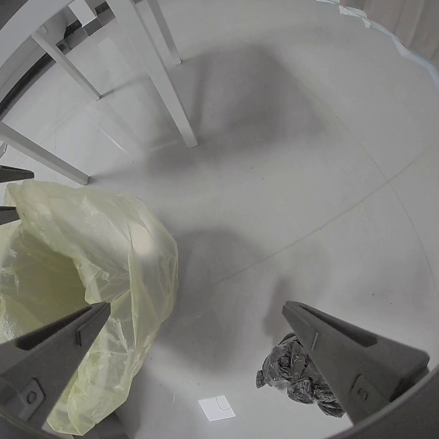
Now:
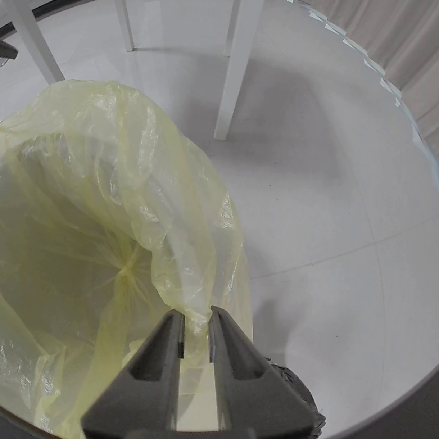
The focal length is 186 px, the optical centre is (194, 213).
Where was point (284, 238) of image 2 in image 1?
[281, 213]
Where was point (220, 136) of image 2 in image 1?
[191, 143]
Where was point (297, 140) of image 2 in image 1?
[267, 112]
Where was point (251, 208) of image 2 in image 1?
[240, 196]
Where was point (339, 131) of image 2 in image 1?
[309, 82]
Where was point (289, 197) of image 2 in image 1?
[274, 171]
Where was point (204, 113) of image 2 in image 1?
[174, 127]
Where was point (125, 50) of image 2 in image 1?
[94, 100]
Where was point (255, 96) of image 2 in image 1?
[214, 89]
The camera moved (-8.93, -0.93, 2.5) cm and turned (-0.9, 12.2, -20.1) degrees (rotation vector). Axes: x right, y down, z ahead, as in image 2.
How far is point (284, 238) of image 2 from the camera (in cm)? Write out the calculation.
Match in image 1: (281, 213)
Lens distortion: too large to triangulate
Estimated depth ~ 33.3 cm
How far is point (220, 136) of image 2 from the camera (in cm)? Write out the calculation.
Match in image 1: (191, 143)
Lens distortion: small
Corrected for the turn = (191, 143) rotated by (0.9, -12.2, 20.1) degrees = (177, 135)
Disparity in x = 177 - 220 = -43 px
Pixels from centre = 177 - 194 = -17 px
Depth = (focal length * move right - pixels from centre * move ahead) / disparity = (186 * (-8.93) - (-17) * 2.5) / (-43) = (-1660.98 - (-42.5)) / (-43) = -1618.48 / (-43) = 37.6 cm
